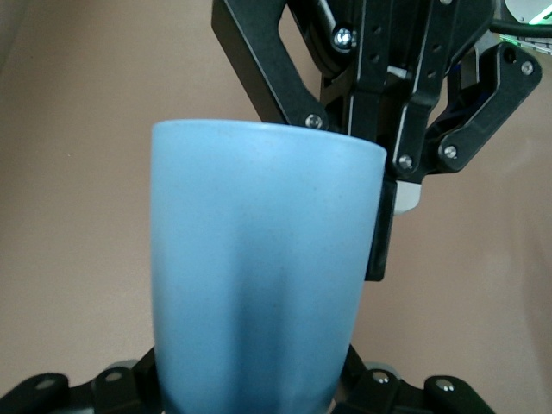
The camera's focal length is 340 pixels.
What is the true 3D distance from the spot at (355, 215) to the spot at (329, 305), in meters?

My estimate is 0.028 m.

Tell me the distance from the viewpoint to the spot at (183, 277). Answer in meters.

Somewhere near 0.093 m.

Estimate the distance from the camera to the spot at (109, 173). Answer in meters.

Looks like 0.481 m.

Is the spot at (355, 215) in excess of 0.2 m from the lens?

no

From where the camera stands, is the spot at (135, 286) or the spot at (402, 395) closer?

I'd say the spot at (402, 395).

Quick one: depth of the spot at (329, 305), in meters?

0.099 m, roughly.

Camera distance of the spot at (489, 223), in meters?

The depth is 0.589 m.

